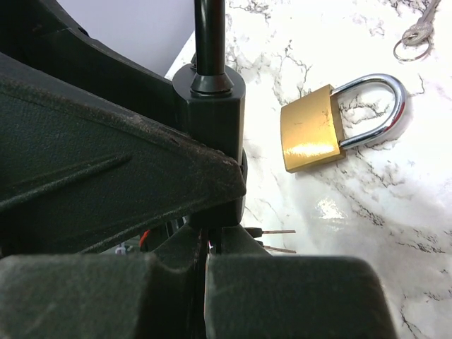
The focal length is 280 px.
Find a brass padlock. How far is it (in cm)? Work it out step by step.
Pixel: (313, 138)
Edges: (281, 137), (405, 101)
Size in the image = sqrt((405 - 281)**2 + (137 - 101)**2) = 129 px
Real size ~ 9.7 cm
Depth = focal length * real size / size in the image = 280 * 9.7 / 129 = 21.1 cm
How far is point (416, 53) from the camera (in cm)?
20.0
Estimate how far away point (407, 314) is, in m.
0.164
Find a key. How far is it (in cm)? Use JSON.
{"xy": [419, 32], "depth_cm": 20.0}
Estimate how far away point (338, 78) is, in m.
0.244
